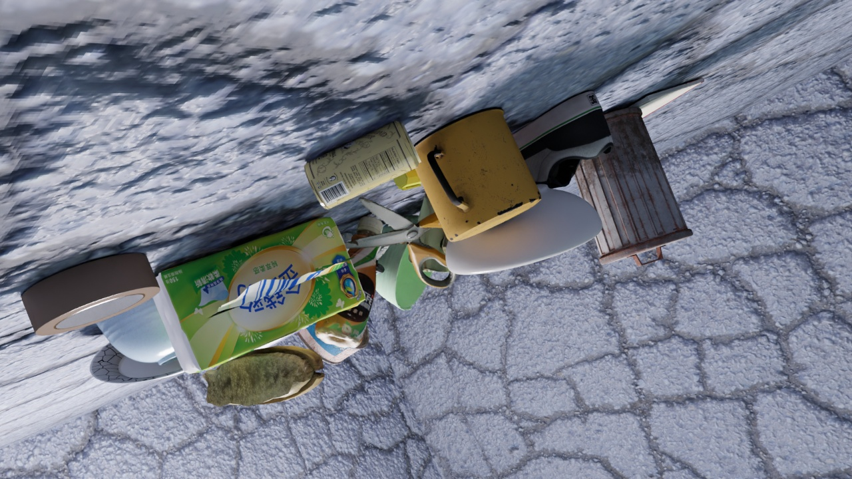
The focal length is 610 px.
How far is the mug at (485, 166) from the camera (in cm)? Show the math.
Edge pixels: (450, 123), (496, 226)
Actual size ≈ 10.4 cm
Size in the image = √((496 - 450)² + (226 - 123)²) = 113 px
Depth = focal length × actual size / size in the image = 610 × 10.4 / 113 = 56.1 cm
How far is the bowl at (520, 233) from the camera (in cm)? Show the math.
Edge pixels: (448, 267), (591, 205)
Actual size ≈ 17.4 cm
Size in the image = √((591 - 448)² + (267 - 205)²) = 156 px
Depth = focal length × actual size / size in the image = 610 × 17.4 / 156 = 68.0 cm
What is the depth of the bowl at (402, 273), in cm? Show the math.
Edge pixels: (401, 243), (401, 309)
Actual size ≈ 10.2 cm
Size in the image = 309 - 243 = 66 px
Depth = focal length × actual size / size in the image = 610 × 10.2 / 66 = 94.3 cm
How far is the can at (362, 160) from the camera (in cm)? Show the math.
Edge pixels: (312, 188), (411, 141)
Actual size ≈ 8.2 cm
Size in the image = √((411 - 312)² + (188 - 141)²) = 110 px
Depth = focal length × actual size / size in the image = 610 × 8.2 / 110 = 45.5 cm
